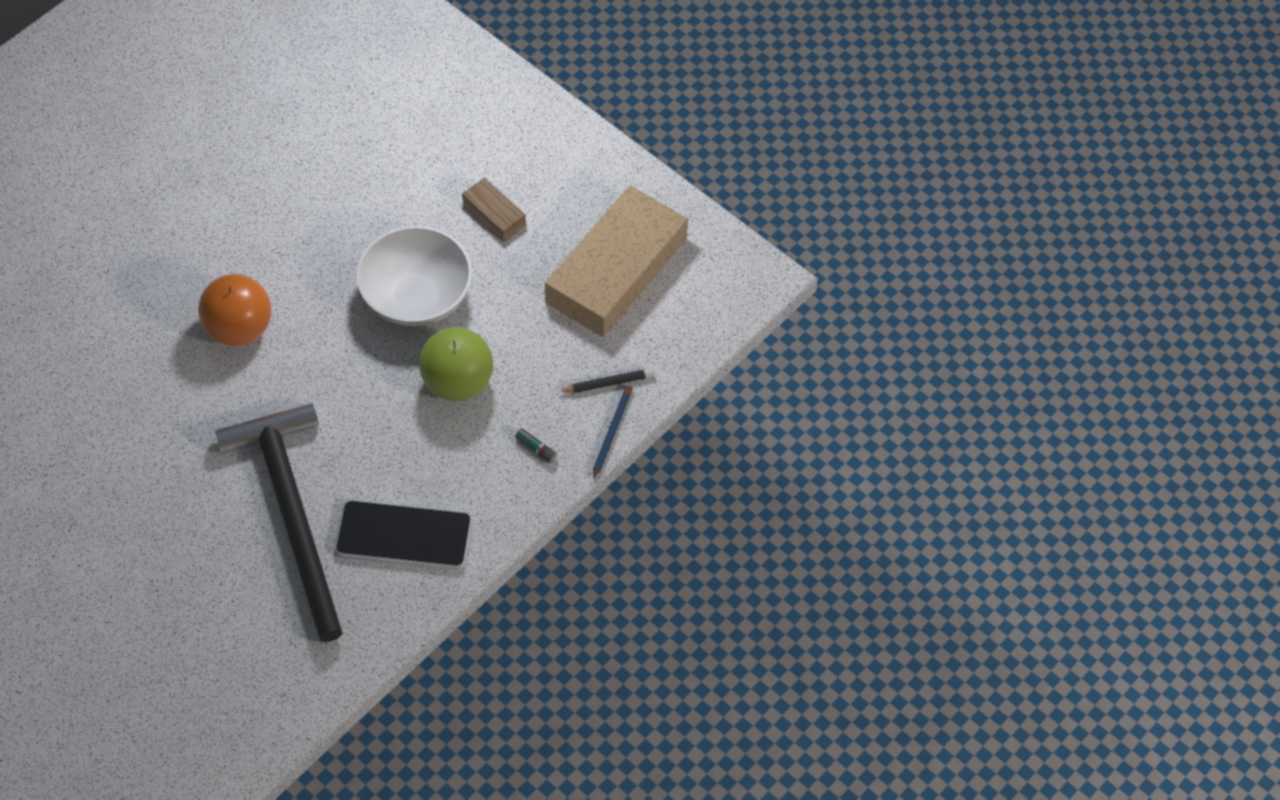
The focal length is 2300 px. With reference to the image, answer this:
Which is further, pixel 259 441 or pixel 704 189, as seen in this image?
pixel 704 189

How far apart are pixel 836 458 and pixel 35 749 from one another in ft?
4.372

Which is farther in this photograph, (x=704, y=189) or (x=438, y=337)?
(x=704, y=189)

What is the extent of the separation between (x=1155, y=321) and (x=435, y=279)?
1.270 m

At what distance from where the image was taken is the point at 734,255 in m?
2.657

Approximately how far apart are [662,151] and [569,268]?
39.23 inches

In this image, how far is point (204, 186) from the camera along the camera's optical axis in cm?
269.3

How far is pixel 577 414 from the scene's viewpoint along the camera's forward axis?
8.347ft

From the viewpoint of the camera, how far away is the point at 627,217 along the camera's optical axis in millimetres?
2631

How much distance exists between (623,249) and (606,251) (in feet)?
0.064

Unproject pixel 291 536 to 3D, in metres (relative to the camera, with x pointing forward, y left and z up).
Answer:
(2.436, 0.369, -0.145)

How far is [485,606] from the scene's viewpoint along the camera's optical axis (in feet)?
10.341

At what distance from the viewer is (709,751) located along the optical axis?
10.006 ft

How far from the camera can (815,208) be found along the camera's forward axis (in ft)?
11.501

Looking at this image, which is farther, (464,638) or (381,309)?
(464,638)

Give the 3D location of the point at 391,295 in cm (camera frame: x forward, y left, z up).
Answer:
(261.5, 28.2, 11.9)

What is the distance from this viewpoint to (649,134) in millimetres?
3571
